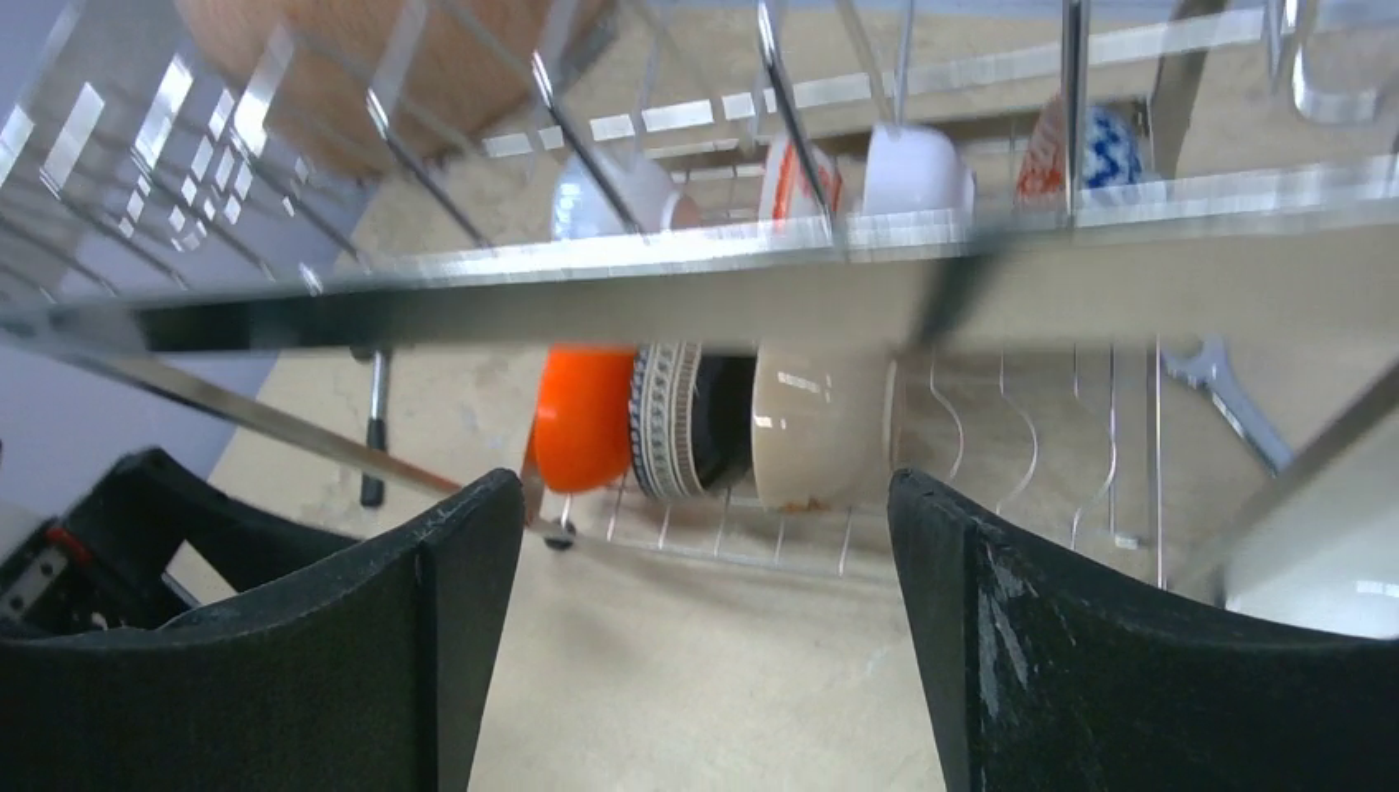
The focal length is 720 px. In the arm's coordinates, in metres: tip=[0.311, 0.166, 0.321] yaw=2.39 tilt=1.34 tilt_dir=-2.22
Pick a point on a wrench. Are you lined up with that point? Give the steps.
Wrench: at (1201, 370)
Where the gripper would land if lowered straight down: (930, 639)
Offset right in the picture: about 0.168 m
Offset up in the picture: about 0.135 m
Picture right, in the arm's axes = (cos(yaw), sin(yaw)) = (cos(2.39), sin(2.39)) = (-0.731, 0.683)
Picture up, in the arm's axes = (-sin(yaw), cos(yaw)) = (-0.683, -0.731)
Move = offset right * picture right + offset up * picture up = 0.168 * (-0.731, 0.683) + 0.135 * (-0.683, -0.731) = (-0.215, 0.016) m
New position = tip + move = (0.311, 0.166) + (-0.215, 0.016) = (0.096, 0.182) m
Length of the move = sqrt((-0.215)^2 + 0.016^2) = 0.216 m
Lined up (within 0.02 m)? 0.216 >= 0.02, so no
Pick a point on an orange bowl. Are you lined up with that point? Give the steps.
Orange bowl: at (579, 441)
Where the gripper would land if lowered straight down: (930, 639)
Offset right in the picture: about -0.165 m
Offset up in the picture: about 0.105 m
Picture right, in the arm's axes = (cos(yaw), sin(yaw)) = (cos(2.39), sin(2.39)) = (-0.731, 0.683)
Picture up, in the arm's axes = (-sin(yaw), cos(yaw)) = (-0.683, -0.731)
Move = offset right * picture right + offset up * picture up = -0.165 * (-0.731, 0.683) + 0.105 * (-0.683, -0.731) = (0.049, -0.189) m
New position = tip + move = (0.311, 0.166) + (0.049, -0.189) = (0.360, -0.023) m
Length of the move = sqrt(0.049^2 + (-0.189)^2) = 0.195 m
Lined up (within 0.02 m)? 0.195 >= 0.02, so no
